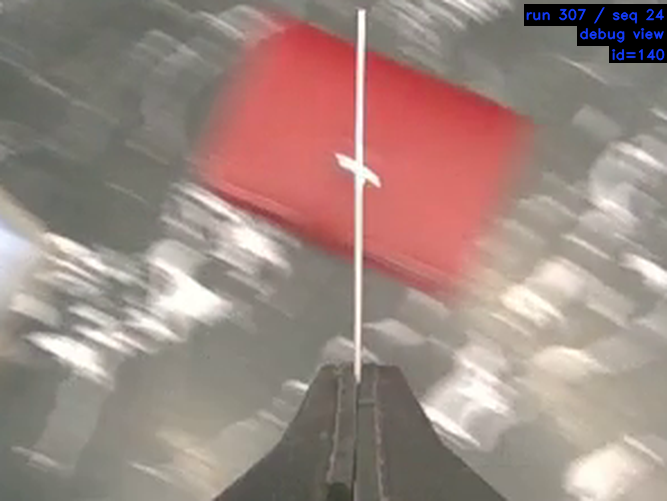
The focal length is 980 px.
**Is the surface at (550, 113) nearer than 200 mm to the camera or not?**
No

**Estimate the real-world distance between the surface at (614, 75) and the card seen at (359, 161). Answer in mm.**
~108 mm

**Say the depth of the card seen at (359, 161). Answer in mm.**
~353 mm

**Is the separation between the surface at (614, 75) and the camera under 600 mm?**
Yes

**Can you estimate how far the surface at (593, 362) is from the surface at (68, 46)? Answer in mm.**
~244 mm

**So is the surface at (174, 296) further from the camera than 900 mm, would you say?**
No

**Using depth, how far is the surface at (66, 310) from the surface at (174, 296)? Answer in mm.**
~44 mm

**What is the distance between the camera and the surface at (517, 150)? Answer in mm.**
~378 mm

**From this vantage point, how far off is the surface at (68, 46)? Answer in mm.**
~403 mm

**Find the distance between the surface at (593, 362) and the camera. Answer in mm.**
~368 mm

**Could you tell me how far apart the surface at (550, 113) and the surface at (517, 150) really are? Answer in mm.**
~19 mm

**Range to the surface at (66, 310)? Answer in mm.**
~394 mm

